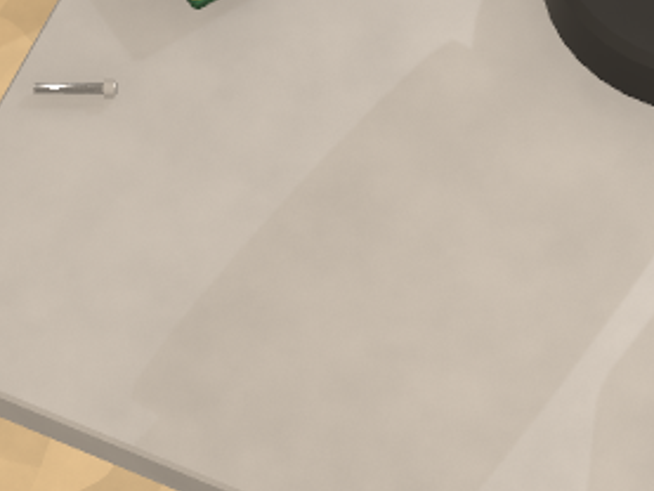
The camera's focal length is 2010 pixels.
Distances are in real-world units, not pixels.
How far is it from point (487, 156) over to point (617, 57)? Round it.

7 centimeters

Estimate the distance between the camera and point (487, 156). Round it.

83 centimeters

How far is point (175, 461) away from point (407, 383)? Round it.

10 centimeters

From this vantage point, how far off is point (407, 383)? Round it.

79 centimeters

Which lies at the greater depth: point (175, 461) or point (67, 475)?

point (67, 475)

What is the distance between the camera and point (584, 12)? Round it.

82 centimeters

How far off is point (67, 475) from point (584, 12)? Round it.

97 centimeters

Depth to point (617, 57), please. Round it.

82 centimeters

